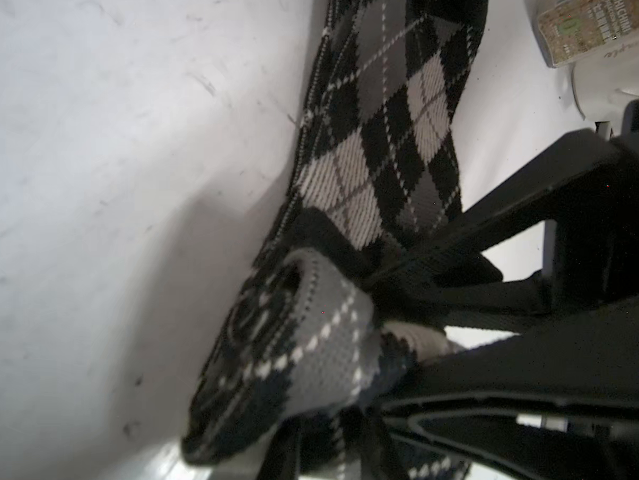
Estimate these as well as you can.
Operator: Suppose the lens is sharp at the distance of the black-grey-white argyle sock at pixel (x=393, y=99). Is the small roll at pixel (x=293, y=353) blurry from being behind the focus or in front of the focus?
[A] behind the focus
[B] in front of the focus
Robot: [B]
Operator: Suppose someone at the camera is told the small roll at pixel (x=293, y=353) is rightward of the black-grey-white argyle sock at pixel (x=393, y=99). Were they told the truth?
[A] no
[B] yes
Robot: [A]
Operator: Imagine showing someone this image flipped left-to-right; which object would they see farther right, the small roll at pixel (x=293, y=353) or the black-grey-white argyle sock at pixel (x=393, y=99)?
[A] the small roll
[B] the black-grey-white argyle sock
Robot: [A]
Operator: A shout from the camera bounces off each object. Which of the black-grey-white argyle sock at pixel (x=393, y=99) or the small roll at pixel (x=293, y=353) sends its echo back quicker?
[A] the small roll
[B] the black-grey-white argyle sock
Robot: [A]
